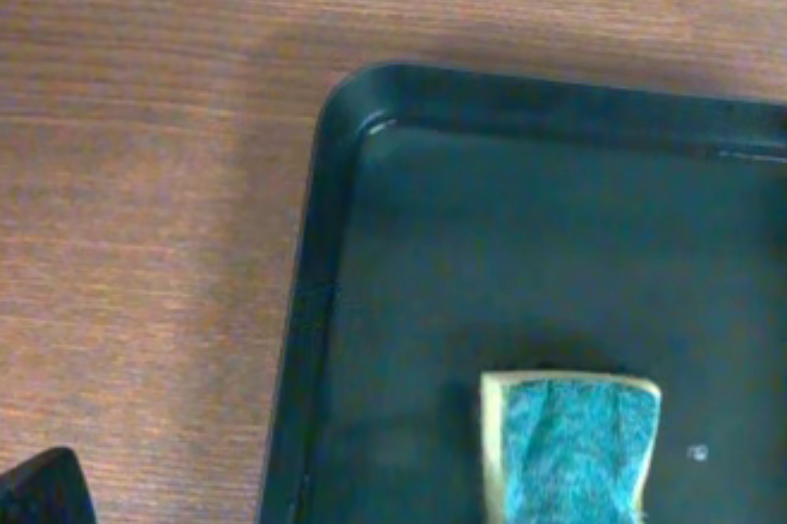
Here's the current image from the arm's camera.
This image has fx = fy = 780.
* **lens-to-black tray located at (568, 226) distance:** 28 centimeters.
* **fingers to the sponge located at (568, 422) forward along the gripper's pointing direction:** 11 centimeters.
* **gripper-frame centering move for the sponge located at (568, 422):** Right: 3 centimeters, down: 9 centimeters.
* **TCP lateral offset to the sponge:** Right: 3 centimeters.
